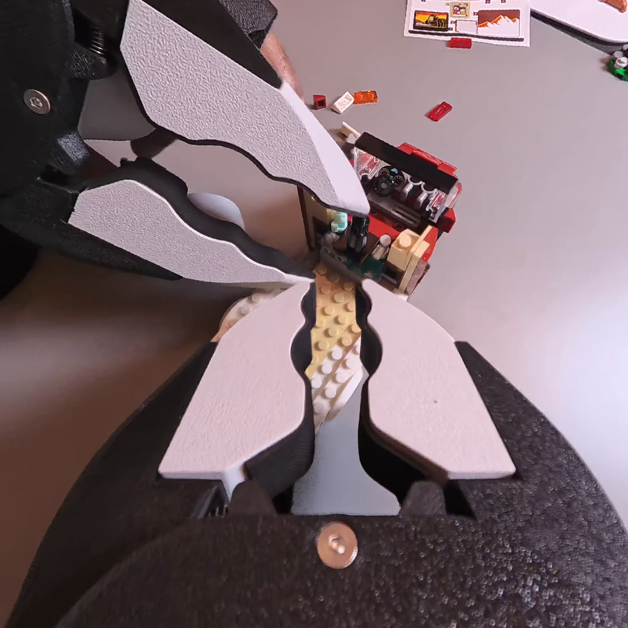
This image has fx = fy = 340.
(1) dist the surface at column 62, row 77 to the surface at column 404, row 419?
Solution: 0.122 m
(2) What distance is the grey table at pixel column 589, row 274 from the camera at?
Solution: Maybe 0.183 m.
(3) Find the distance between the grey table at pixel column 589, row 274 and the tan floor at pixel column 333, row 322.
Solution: Around 0.152 m.
